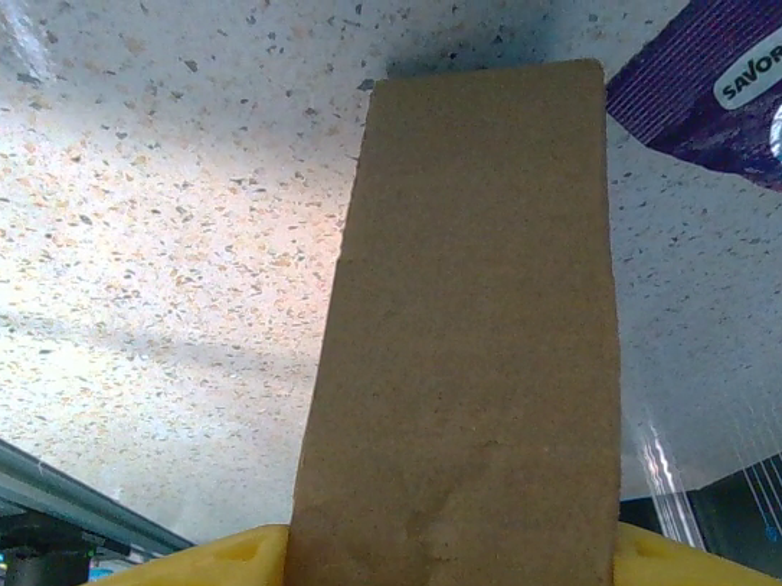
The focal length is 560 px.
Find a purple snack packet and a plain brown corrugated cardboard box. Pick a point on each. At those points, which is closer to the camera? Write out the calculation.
Purple snack packet: pixel (768, 92), depth ≈ 13.3 cm
Plain brown corrugated cardboard box: pixel (454, 526), depth ≈ 7.9 cm
Comparison: 7.9 < 13.3
Closer to the camera: plain brown corrugated cardboard box
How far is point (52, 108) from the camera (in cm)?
13.0
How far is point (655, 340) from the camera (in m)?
0.308
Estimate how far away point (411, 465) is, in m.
0.083
